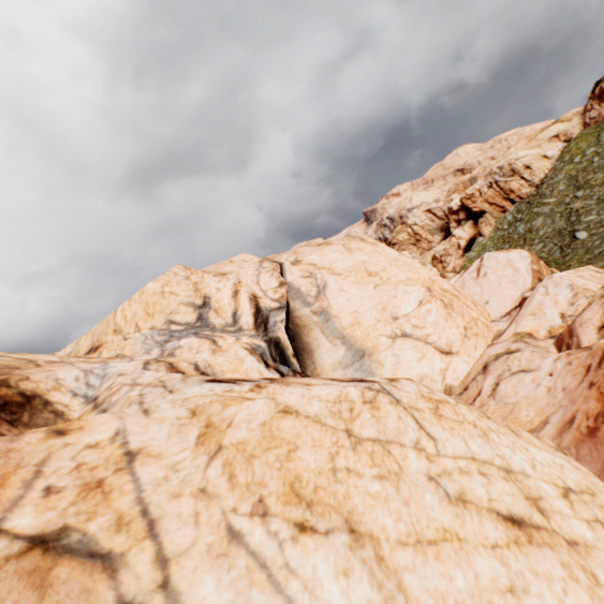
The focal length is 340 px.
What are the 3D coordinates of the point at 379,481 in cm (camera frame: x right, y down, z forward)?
(103, 236, 461)

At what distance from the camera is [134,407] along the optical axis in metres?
4.92

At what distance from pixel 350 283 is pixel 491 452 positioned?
29.5 ft

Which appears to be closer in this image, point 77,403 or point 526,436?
point 77,403

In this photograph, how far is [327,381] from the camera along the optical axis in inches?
265

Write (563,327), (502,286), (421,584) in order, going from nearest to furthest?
(421,584) < (563,327) < (502,286)

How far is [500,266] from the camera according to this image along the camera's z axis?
617 inches

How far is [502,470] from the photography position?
5.39m

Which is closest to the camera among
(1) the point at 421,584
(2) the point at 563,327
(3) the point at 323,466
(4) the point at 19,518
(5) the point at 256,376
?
(4) the point at 19,518

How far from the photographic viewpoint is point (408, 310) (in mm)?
13130

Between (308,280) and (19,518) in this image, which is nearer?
(19,518)

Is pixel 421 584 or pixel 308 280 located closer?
pixel 421 584

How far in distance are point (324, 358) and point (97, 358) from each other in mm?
6350

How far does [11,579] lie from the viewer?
2.46 m

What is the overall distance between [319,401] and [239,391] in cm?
133

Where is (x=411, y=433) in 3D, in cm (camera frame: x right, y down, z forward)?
(177, 212, 556)

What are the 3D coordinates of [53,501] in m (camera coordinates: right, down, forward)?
(-2.22, 1.78, 3.22)

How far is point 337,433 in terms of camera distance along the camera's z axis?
5.14 m

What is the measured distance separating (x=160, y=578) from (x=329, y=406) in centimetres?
322

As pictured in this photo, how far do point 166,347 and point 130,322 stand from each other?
6.99 feet

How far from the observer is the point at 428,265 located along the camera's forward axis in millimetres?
53603

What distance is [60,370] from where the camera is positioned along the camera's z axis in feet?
20.4

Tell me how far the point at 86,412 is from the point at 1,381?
1.22m
